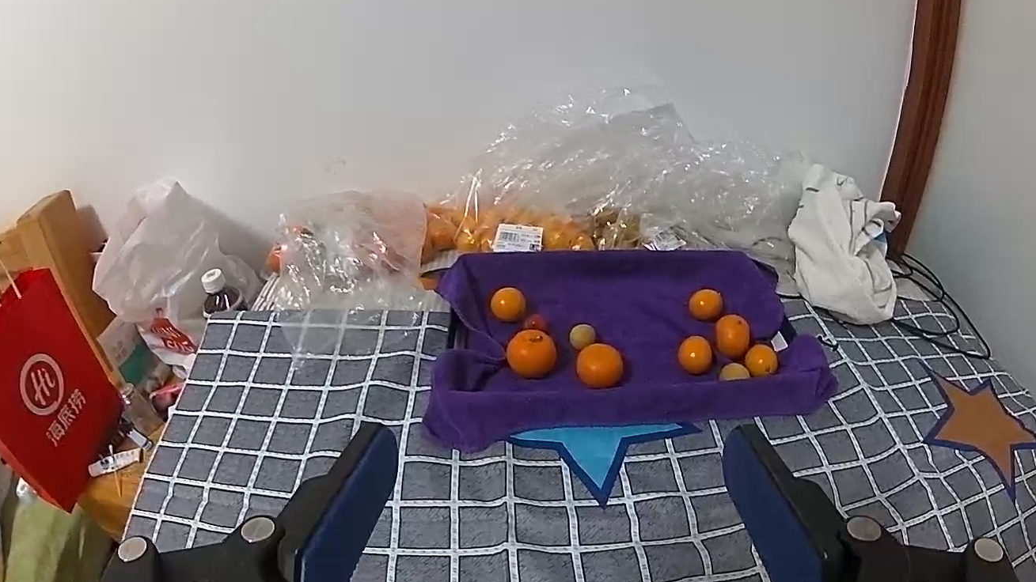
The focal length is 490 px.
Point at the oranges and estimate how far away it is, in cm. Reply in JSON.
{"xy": [598, 364], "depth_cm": 40.4}
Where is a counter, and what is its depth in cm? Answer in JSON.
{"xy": [537, 550], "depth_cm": 29.1}
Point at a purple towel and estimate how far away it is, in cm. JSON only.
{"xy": [624, 408], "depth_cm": 37.6}
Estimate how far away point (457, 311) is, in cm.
44.6
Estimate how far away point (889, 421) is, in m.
0.37
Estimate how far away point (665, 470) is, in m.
0.35
